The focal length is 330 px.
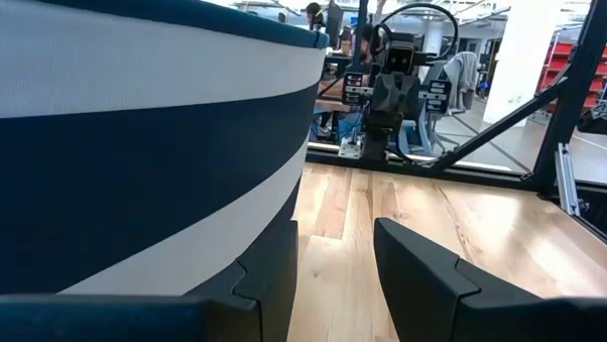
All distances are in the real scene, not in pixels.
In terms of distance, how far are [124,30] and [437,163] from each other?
0.741 metres

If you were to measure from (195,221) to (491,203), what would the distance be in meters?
0.638

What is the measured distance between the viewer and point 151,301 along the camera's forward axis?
0.035m

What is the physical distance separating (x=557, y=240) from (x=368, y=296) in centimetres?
37.7

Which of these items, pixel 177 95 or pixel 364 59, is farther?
pixel 364 59

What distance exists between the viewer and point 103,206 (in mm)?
136

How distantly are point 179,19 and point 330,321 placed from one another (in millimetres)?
297

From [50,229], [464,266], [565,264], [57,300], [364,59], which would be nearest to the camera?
[57,300]

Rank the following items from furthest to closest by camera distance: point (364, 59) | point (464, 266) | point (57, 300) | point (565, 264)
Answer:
point (364, 59), point (565, 264), point (464, 266), point (57, 300)

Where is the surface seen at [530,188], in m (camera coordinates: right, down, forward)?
(0.518, 0.039, 0.730)

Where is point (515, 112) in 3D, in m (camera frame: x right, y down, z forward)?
(0.454, -0.125, 0.688)

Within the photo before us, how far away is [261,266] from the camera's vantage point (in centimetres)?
7.1

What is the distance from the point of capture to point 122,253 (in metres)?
0.150

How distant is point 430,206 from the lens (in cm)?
60.4

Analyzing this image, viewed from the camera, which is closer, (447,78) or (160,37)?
(160,37)

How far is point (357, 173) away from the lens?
0.753m

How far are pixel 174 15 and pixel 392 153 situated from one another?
0.716 meters

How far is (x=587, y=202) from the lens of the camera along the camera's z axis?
2.214 ft

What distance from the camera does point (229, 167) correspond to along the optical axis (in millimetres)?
205

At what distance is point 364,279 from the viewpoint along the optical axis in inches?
15.21

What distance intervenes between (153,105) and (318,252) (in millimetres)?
334

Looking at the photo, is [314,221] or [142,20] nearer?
[142,20]

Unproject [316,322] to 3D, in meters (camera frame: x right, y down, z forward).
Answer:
(0.013, 0.152, 0.325)
